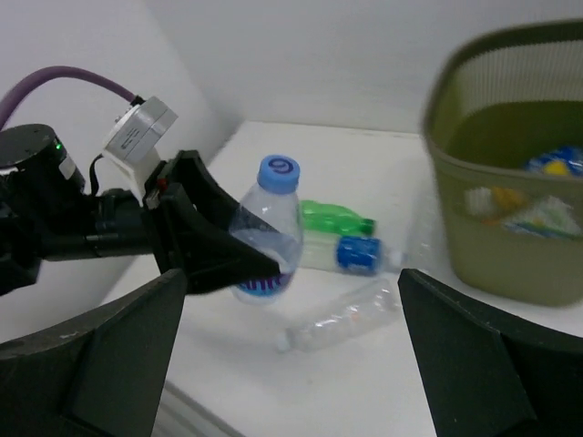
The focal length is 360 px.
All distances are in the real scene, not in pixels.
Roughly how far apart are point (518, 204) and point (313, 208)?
410 millimetres

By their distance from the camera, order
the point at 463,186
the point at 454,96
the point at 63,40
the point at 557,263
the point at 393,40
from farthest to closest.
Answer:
the point at 63,40 → the point at 393,40 → the point at 454,96 → the point at 557,263 → the point at 463,186

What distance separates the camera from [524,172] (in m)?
0.312

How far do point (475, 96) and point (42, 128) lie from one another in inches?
20.27

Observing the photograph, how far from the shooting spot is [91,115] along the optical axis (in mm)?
829

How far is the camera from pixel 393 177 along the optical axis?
75.4 centimetres

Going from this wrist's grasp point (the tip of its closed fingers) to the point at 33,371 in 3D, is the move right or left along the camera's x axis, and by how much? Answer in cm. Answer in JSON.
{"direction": "left", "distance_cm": 4.5}

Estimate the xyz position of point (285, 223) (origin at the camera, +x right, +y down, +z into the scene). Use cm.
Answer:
(-0.9, 0.2, 30.3)

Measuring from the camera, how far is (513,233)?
39.5 centimetres

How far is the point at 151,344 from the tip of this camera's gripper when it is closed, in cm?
5.9

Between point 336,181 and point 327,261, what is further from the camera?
point 336,181

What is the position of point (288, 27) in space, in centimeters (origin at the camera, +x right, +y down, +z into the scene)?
(-1.6, -41.1, 75.6)

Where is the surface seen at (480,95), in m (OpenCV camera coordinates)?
(0.261, -0.178, 0.501)

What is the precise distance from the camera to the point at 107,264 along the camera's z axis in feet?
2.938

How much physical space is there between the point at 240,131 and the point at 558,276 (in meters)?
0.874

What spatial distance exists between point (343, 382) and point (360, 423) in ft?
0.198

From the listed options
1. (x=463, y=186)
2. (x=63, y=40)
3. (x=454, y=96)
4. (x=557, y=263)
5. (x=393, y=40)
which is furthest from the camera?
(x=63, y=40)

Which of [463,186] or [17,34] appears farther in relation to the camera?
[17,34]

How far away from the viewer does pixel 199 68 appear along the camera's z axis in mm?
1010

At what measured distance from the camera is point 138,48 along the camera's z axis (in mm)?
896

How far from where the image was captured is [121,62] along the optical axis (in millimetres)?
868

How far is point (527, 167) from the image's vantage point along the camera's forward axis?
0.515 meters

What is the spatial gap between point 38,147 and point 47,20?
2.233 ft

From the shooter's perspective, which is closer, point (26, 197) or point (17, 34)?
point (26, 197)

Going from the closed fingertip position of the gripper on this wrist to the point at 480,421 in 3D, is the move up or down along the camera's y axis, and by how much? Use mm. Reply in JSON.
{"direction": "down", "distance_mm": 25}

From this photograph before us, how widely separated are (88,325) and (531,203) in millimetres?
377

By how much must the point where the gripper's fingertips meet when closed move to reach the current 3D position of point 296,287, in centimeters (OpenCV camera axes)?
(0.3, 10.2, 53.1)
